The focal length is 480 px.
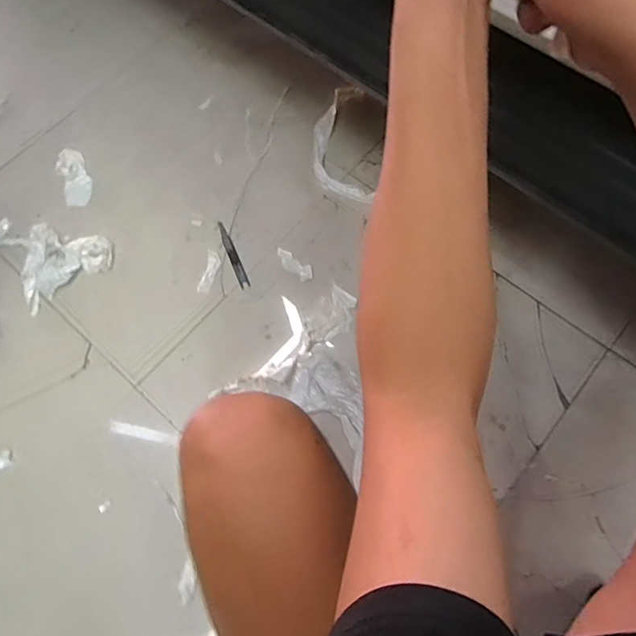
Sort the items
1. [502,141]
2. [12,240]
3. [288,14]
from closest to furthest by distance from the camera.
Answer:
[502,141] → [288,14] → [12,240]

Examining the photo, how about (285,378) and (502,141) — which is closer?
(502,141)

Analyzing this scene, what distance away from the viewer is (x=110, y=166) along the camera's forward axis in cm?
106.2

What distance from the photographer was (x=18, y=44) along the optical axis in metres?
1.23

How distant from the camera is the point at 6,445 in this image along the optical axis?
0.86 m

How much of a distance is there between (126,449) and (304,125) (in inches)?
29.96

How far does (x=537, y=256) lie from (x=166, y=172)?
78.5cm

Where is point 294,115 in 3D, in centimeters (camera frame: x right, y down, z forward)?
(-5.3, -45.0, 107.4)

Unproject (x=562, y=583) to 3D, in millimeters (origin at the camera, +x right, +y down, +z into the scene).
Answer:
(368, 400, 728)

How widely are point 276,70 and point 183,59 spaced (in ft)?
0.72

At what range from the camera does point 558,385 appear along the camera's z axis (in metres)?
0.84

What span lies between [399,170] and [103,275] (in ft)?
2.71

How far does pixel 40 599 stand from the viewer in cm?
80.2

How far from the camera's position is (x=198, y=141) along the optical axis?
106.8 centimetres

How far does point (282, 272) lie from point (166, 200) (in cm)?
30.7

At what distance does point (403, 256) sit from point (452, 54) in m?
0.12

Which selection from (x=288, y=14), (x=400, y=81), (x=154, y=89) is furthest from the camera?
(x=154, y=89)

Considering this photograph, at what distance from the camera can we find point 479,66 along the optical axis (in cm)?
28.3

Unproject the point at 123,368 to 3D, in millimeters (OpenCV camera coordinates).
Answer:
(-361, 93, 903)

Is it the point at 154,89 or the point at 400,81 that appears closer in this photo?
the point at 400,81

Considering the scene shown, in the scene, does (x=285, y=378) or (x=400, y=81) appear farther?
(x=285, y=378)

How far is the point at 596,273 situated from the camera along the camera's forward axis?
34.46 inches

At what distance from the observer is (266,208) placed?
100.0 cm
